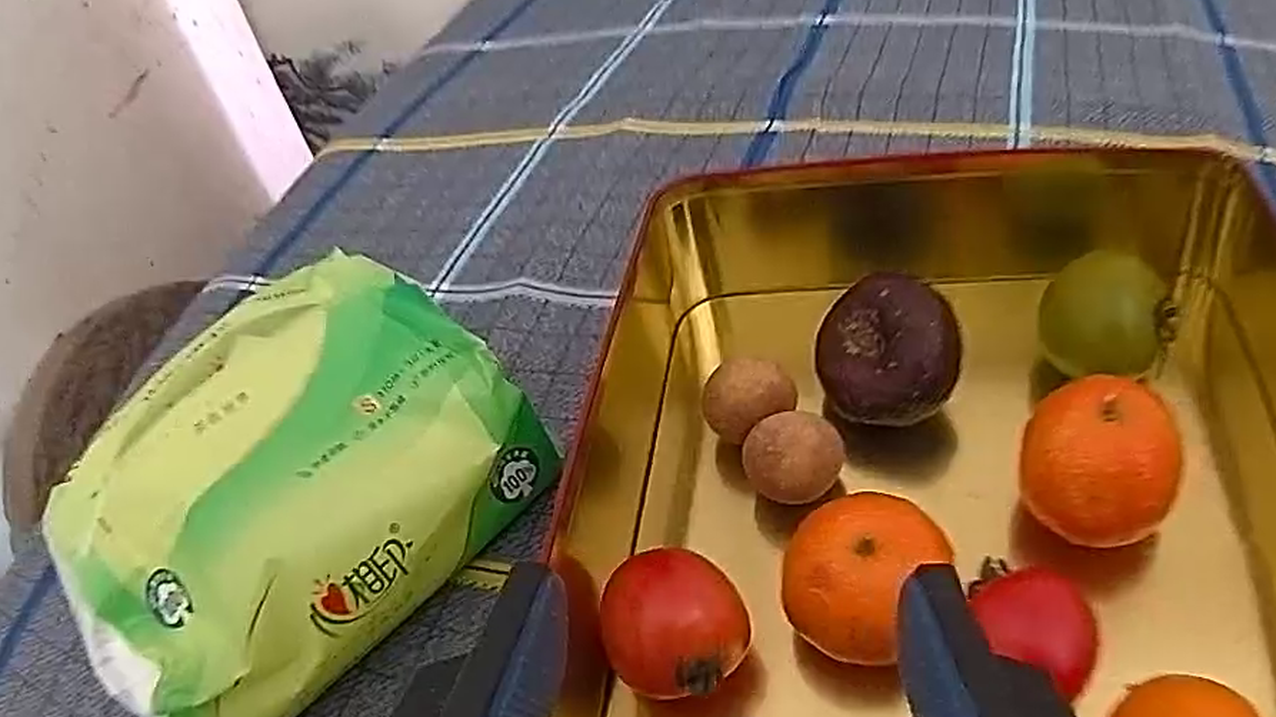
Depth of the green fruit @ x=1106, y=314 from the viewer (m)?
About 0.214 m.
Looking at the picture, what's the actual width of the red fruit @ x=678, y=624 (m)?
About 0.033 m.
Give me the depth of the red fruit @ x=678, y=624. (Unit: m)
About 0.175 m.
